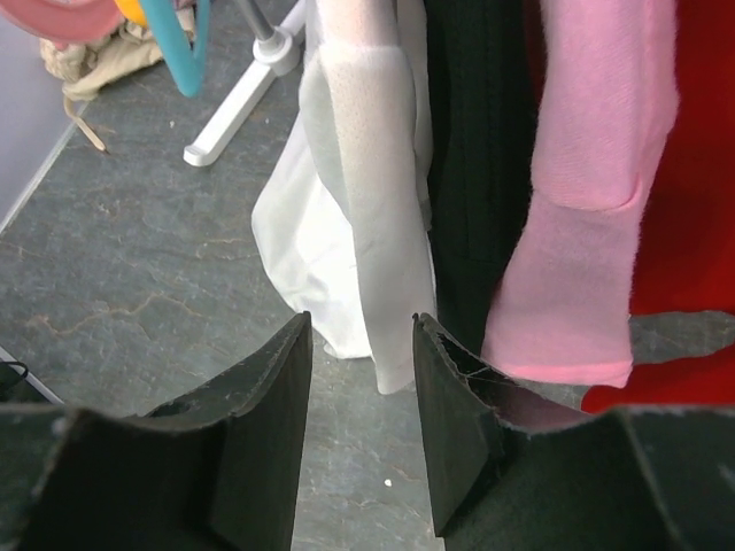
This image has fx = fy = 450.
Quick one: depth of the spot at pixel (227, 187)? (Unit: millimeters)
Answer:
roughly 572 millimetres
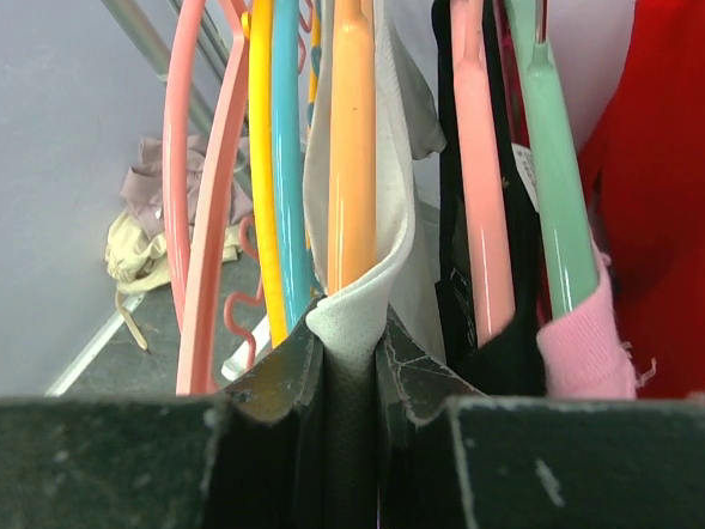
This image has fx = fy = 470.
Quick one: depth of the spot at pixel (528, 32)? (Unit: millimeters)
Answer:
roughly 155 millimetres
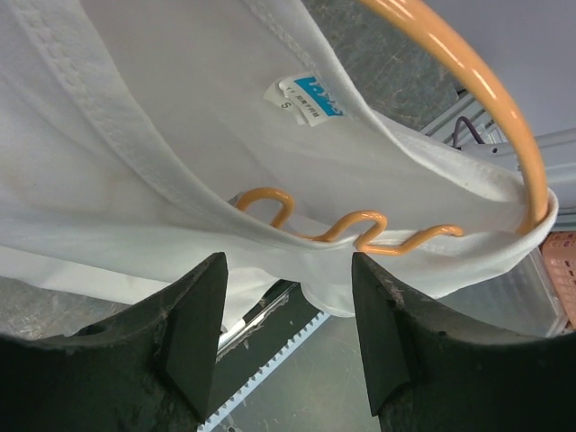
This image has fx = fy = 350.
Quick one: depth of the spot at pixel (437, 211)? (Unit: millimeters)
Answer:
roughly 165 millimetres
